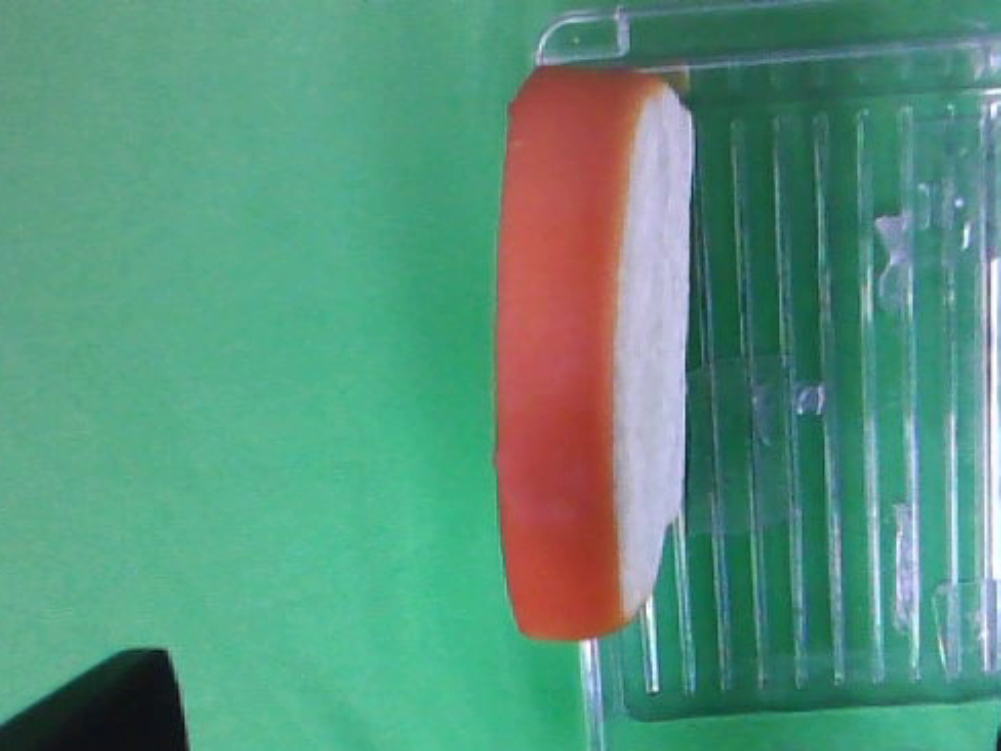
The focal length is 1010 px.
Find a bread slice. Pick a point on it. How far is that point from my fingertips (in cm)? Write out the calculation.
Where the fingertips would meet: at (592, 713), depth ~ 12.1 cm
Bread slice: at (599, 148), depth ~ 14.2 cm
Ahead = object depth - fingertip depth = 14.2 - 12.1 = 2.1 cm
Right of the fingertips ~ 0.1 cm
Down from the fingertips ~ -7.4 cm
Straight-line distance = sqrt(ahead**2 + right**2 + down**2) = sqrt(2.1**2 + 0.1**2 + (-7.4)**2) = 7.7 cm
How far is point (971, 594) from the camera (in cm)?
29.0
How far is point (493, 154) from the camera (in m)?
0.27
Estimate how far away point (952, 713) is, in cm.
29.8
